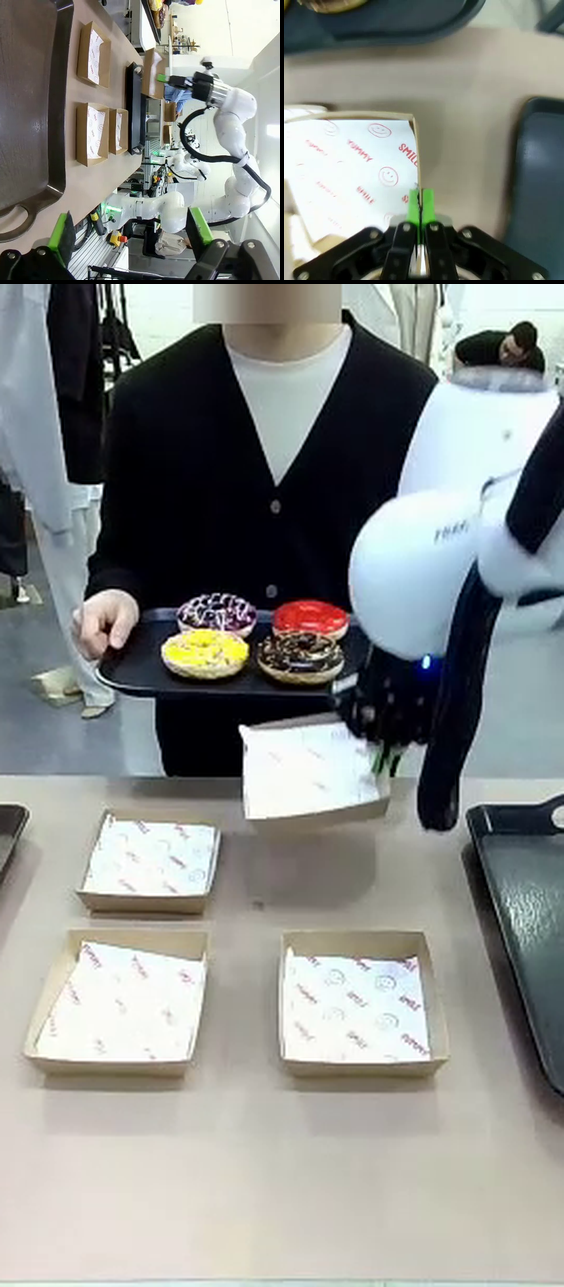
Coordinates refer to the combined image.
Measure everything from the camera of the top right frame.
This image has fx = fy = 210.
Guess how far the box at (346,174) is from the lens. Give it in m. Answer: 0.159 m.
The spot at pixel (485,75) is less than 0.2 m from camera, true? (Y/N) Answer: N.
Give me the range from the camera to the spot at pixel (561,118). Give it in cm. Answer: 26.7 cm.
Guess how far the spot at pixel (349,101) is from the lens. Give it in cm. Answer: 30.9 cm.
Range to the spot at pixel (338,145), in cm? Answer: 15.4 cm.
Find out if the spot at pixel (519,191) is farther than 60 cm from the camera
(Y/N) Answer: N.
